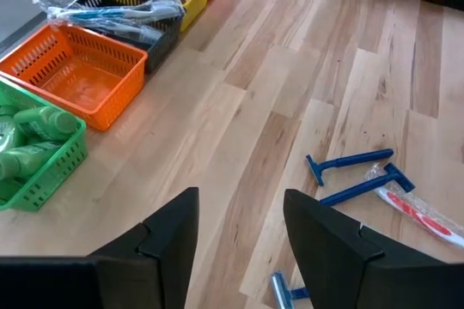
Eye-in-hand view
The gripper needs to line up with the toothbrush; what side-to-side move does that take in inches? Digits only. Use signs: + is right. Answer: 9.1
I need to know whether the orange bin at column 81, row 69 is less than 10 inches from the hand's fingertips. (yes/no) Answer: No
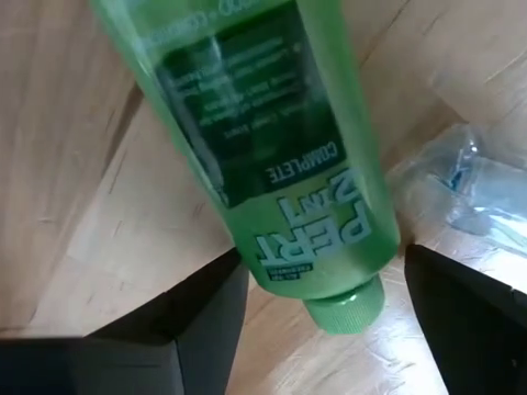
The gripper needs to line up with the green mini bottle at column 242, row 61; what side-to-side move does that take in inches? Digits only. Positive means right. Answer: -0.8
